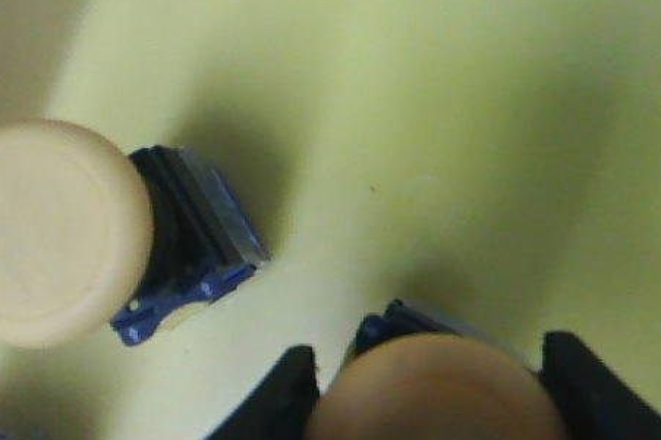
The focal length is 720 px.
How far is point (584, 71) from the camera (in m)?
0.195
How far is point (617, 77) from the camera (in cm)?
19.5
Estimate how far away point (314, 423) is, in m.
0.096
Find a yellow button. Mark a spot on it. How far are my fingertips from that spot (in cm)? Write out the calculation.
Where the fingertips would meet: pixel (442, 395), depth ≈ 11.7 cm
Yellow button: pixel (54, 206), depth ≈ 12.6 cm
Forward = object depth - fingertip depth = 12.6 - 11.7 = 0.9 cm
Right of the fingertips ≈ -6.7 cm
Down from the fingertips ≈ -3.0 cm
Total distance = √(forward² + right² + down²) = √(0.9² + (-6.7)² + (-3.0)²) = 7.4 cm
